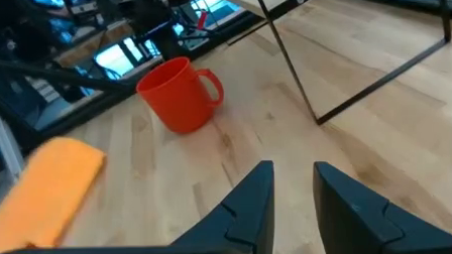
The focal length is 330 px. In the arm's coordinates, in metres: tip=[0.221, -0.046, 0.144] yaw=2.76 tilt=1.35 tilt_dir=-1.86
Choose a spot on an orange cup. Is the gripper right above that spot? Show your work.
Orange cup: pixel (174, 93)
Where the gripper would land: below the picture
Error right in the picture ~ -0.193 m
Error up in the picture ~ 0.317 m
Picture right, in the arm's axes = (cos(yaw), sin(yaw)) = (cos(2.76), sin(2.76)) = (-0.928, 0.372)
Picture up, in the arm's axes = (-sin(yaw), cos(yaw)) = (-0.372, -0.928)
Move = error right * picture right + error up * picture up = -0.193 * (-0.928, 0.372) + 0.317 * (-0.372, -0.928) = (0.061, -0.366) m
Goal = tip + move = (0.221, -0.046) + (0.061, -0.366) = (0.282, -0.412) m
Distance to move = sqrt(0.061**2 + (-0.366)**2) = 0.371 m
Lined up (within 0.02 m)? 0.371 >= 0.02, so no
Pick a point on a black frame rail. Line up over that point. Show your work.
Black frame rail: pixel (278, 10)
Where the gripper would land: below the picture
Error right in the picture ~ -0.009 m
Error up in the picture ~ 0.239 m
Picture right, in the arm's axes = (cos(yaw), sin(yaw)) = (cos(2.76), sin(2.76)) = (-0.928, 0.372)
Picture up, in the arm's axes = (-sin(yaw), cos(yaw)) = (-0.372, -0.928)
Move = error right * picture right + error up * picture up = -0.009 * (-0.928, 0.372) + 0.239 * (-0.372, -0.928) = (-0.081, -0.225) m
Goal = tip + move = (0.221, -0.046) + (-0.081, -0.225) = (0.140, -0.271) m
Distance to move = sqrt((-0.081)**2 + (-0.225)**2) = 0.239 m
Already lined up (within 0.02 m)? 0.239 >= 0.02, so no
